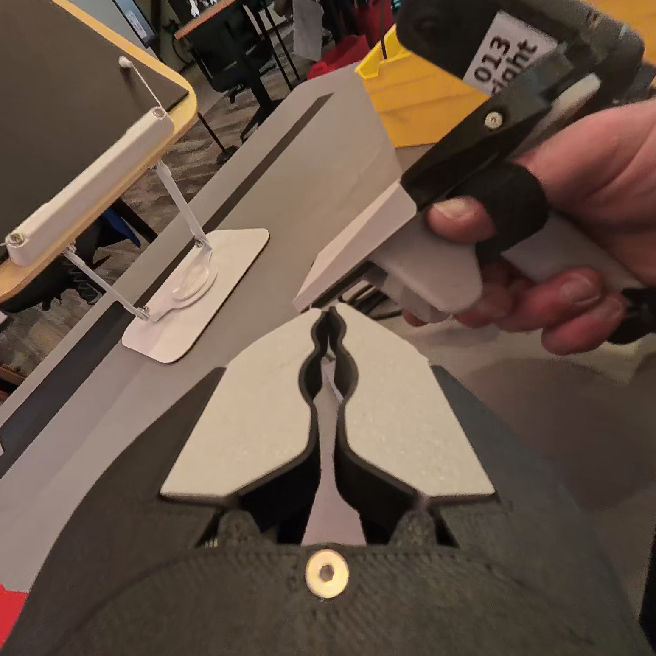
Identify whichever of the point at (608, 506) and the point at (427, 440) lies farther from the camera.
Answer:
point at (608, 506)
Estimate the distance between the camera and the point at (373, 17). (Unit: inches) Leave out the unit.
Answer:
113.6
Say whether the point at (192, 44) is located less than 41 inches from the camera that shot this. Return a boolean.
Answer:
false
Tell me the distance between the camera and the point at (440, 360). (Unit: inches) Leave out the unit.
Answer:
9.8
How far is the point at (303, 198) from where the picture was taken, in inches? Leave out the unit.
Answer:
19.6
